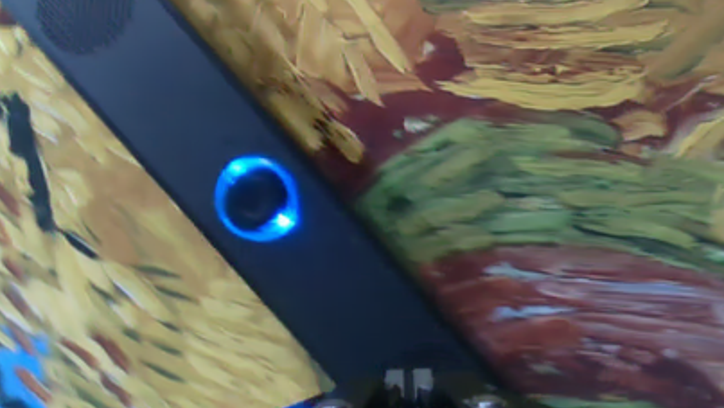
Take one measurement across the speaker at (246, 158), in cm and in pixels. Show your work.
Physical size: about 5.6 cm
Opposite edges: (185, 212), (281, 128)
Size in pixels = sqrt((281 - 185)^2 + (212 - 128)^2) = 128 px
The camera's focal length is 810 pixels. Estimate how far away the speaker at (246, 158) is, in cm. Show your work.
Distance from the camera = focal length * physical size / size in pixels = 810 * 5.6 / 128 = 35.4 cm
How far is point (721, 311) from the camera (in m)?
0.420
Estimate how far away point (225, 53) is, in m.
0.414
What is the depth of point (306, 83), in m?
0.413
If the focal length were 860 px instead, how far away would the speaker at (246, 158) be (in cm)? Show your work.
Distance from the camera = focal length * physical size / size in pixels = 860 * 5.6 / 128 = 37.6 cm
